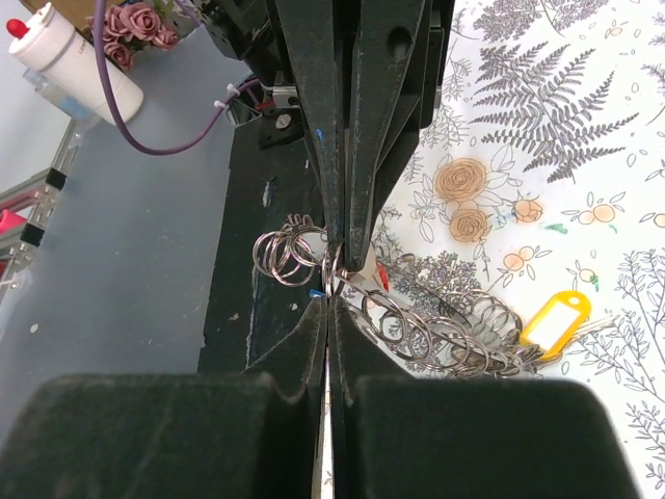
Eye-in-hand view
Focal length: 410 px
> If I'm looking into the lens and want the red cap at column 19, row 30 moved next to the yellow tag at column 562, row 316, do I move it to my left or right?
left
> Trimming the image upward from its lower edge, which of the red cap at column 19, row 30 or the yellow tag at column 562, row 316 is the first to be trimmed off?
the yellow tag
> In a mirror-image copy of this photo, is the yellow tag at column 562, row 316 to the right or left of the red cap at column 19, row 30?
left
